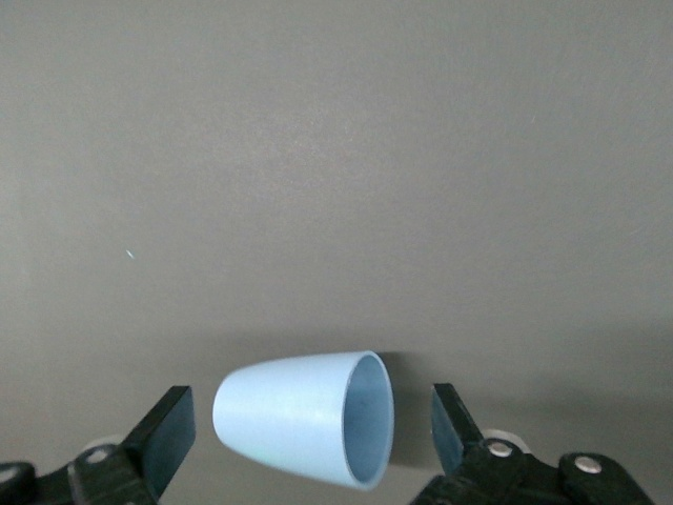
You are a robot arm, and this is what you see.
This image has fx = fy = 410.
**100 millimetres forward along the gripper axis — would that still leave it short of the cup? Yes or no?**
No

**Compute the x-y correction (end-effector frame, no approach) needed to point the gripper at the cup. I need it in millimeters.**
Left: 6 millimetres, down: 30 millimetres

